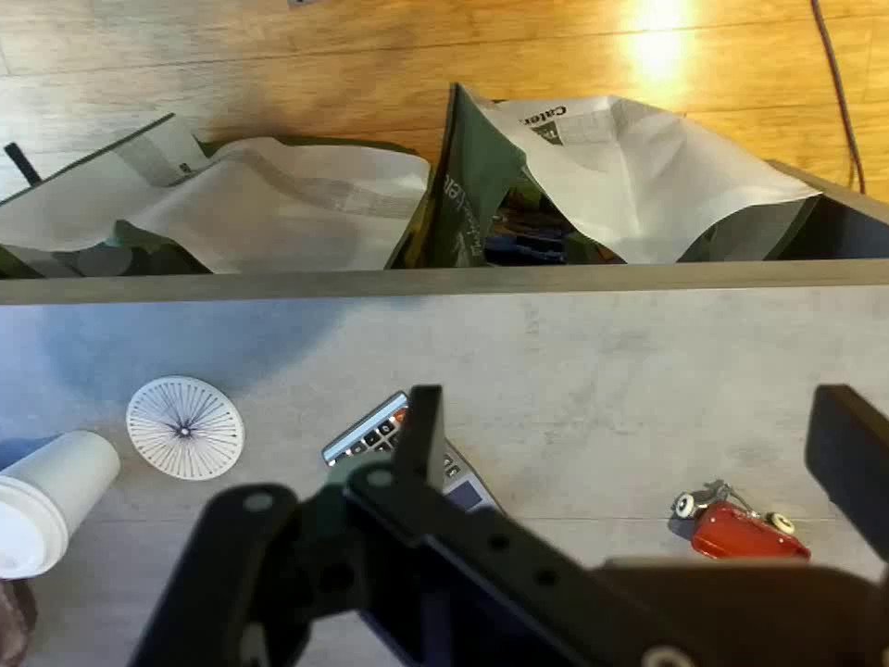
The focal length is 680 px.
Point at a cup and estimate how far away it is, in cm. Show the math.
Location: (31, 510)
Edge pixels: (15, 461), (63, 556)
Apparent size = √((63 − 15)² + (556 − 461)²) = 106 px
Real size ≈ 8.4 cm
Depth = focal length × real size / apparent size = 680 × 8.4 / 106 = 53.9 cm
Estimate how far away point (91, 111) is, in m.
1.255
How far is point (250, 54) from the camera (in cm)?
120.3
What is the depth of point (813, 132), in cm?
122.2
